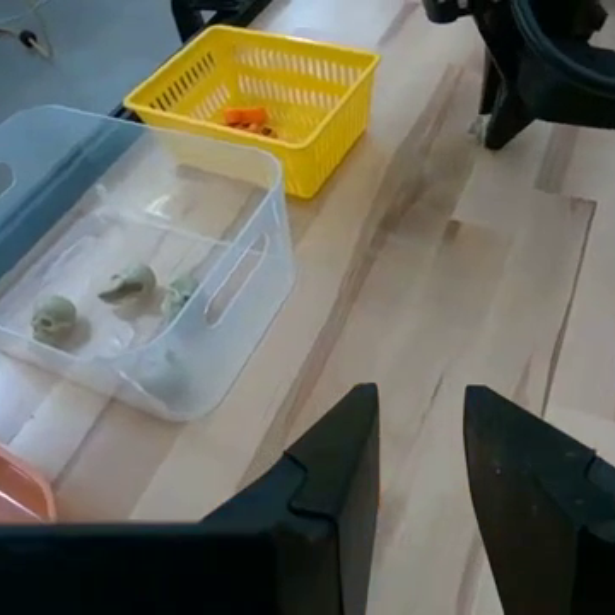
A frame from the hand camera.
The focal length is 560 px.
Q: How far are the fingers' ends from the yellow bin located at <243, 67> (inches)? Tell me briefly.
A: Measured from the fingertips, the yellow bin located at <243, 67> is 16.6 in away.
